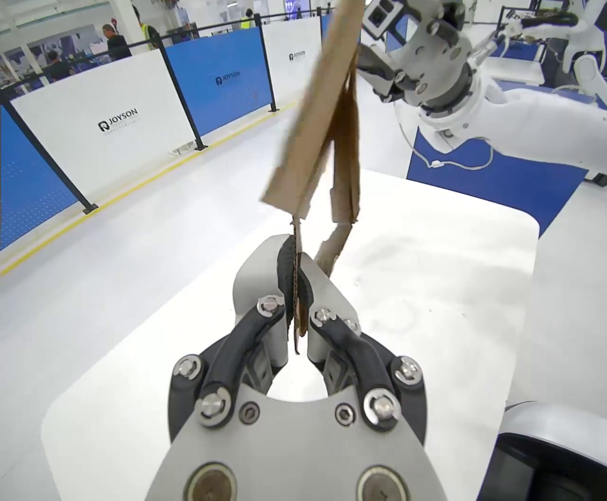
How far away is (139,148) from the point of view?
7.481ft

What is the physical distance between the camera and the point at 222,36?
2.41 m

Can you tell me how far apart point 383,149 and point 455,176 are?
1.56 metres

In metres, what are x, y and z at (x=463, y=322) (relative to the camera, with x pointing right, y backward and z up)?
(0.291, -0.382, -0.114)

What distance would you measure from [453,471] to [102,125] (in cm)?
300.5

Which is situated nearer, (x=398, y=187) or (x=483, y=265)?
(x=483, y=265)

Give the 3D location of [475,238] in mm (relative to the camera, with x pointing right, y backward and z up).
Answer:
(407, -497, 41)

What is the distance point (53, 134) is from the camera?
172.3 centimetres

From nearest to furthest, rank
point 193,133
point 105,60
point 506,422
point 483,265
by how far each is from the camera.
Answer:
point 483,265
point 506,422
point 105,60
point 193,133

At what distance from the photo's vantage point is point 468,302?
0.40 metres

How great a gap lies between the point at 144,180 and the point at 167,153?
0.41m

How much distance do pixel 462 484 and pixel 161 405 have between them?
43.4 cm

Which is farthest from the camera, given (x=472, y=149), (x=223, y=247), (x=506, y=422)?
(x=223, y=247)

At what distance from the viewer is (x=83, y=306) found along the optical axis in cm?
132.8

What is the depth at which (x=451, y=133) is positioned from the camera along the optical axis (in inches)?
11.83

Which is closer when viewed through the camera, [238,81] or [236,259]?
[236,259]

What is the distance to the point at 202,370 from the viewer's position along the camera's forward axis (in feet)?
0.24

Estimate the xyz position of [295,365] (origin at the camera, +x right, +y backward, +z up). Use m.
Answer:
(-0.001, -0.376, -0.181)

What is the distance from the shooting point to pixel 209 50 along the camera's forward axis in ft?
7.82

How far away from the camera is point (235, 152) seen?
2.57 meters

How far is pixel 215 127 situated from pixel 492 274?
127.48 inches

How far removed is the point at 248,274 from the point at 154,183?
2.76 m

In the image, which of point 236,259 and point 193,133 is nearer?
point 236,259
